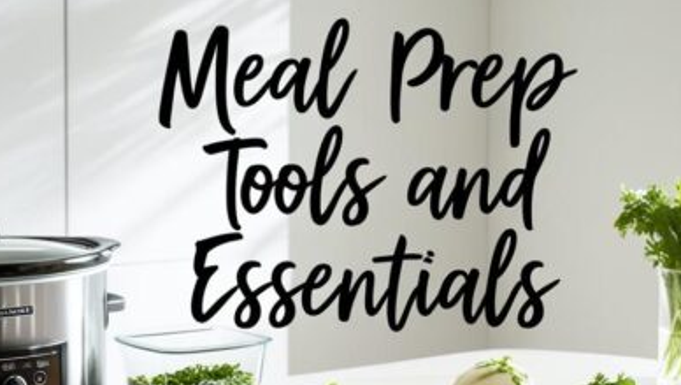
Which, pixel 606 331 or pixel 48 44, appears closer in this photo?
pixel 48 44

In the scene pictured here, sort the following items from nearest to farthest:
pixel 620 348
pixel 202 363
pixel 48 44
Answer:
pixel 202 363, pixel 48 44, pixel 620 348

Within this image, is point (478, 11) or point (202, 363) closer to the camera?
point (202, 363)

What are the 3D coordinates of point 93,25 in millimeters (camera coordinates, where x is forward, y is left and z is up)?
(3569, 581, 392)

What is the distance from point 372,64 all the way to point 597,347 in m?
1.20

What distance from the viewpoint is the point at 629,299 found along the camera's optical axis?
4.82m

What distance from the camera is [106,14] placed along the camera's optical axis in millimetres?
3589

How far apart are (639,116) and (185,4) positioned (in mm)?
1687

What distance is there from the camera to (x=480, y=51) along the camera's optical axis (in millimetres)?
5237

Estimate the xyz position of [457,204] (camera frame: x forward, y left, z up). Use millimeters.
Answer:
(4816, -376, -40)

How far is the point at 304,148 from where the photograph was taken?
486 cm

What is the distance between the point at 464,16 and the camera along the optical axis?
5.18 metres

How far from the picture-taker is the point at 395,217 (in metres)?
5.11

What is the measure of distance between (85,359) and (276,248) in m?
2.01

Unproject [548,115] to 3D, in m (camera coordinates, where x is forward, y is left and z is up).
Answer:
(5.06, -0.70, 0.26)

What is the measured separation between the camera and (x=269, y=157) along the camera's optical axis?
3.94m

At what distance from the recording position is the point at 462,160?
206 inches

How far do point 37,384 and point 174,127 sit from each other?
6.06 ft

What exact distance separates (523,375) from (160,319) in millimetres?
1898

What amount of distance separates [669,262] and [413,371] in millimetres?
476

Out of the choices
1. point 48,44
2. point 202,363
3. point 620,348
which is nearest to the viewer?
point 202,363

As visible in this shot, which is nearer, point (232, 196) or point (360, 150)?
point (232, 196)

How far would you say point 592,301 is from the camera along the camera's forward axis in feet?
16.2
